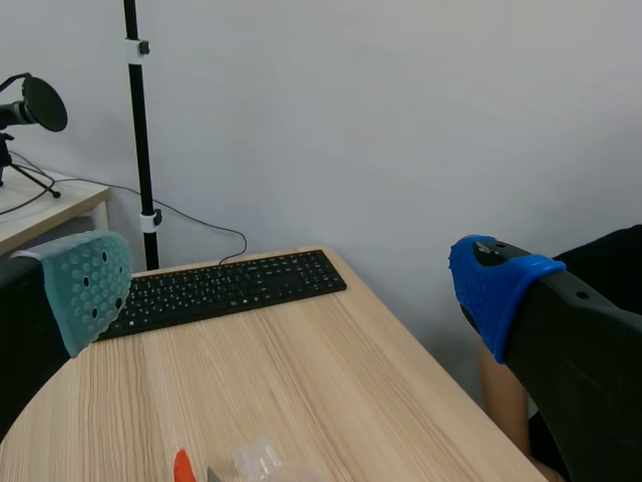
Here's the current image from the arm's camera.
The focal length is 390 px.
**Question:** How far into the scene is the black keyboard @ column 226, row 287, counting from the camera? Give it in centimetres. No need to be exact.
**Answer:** Roughly 66 centimetres.

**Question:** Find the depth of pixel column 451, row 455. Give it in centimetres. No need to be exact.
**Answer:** Roughly 48 centimetres.

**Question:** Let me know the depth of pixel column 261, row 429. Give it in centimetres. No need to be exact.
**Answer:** Roughly 47 centimetres.

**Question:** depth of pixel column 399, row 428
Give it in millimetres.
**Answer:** Roughly 498 millimetres.

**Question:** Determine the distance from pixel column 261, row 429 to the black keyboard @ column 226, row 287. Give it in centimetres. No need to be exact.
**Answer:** Roughly 26 centimetres.

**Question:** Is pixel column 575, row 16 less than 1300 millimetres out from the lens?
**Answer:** Yes.

